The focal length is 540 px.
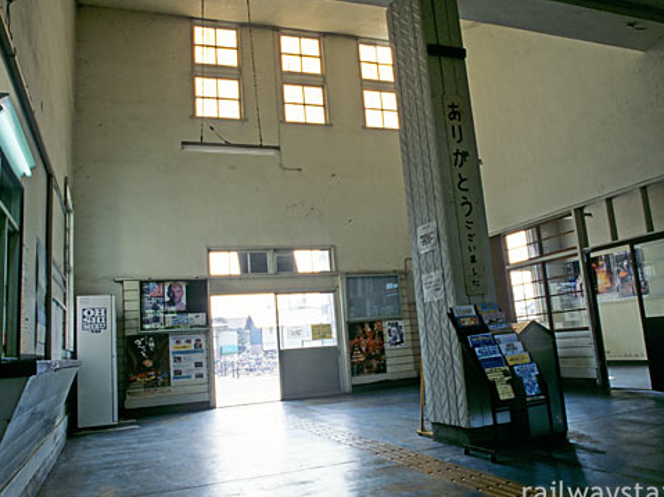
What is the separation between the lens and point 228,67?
11.1 meters

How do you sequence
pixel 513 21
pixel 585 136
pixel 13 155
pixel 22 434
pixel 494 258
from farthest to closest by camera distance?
pixel 494 258 > pixel 585 136 > pixel 513 21 > pixel 13 155 > pixel 22 434

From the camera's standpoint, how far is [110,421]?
27.2 feet

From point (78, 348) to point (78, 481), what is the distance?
4.13m

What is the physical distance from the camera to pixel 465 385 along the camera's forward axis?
464 cm

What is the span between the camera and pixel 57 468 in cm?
529

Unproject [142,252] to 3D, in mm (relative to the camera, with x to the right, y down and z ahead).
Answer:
(-3464, 73, 9971)

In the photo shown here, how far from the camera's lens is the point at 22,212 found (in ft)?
14.1

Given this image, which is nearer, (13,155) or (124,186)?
(13,155)

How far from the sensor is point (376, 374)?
1103 cm

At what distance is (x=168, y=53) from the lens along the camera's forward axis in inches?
426

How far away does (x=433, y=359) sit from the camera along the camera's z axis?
5147 millimetres

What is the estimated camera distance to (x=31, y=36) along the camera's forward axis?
4.80 meters

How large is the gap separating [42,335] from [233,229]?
546 cm

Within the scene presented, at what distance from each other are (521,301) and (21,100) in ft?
25.4

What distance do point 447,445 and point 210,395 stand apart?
243 inches

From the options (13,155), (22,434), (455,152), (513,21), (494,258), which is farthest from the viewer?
(494,258)

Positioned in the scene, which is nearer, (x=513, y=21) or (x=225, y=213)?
(x=513, y=21)

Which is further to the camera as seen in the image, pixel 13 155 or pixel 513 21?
pixel 513 21

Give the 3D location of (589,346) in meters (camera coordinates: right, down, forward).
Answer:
(3.73, 1.42, 7.73)

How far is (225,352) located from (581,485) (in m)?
8.01

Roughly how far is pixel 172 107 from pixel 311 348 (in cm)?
549

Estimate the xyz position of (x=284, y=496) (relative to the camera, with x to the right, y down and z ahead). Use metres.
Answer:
(-0.31, 1.62, 3.56)
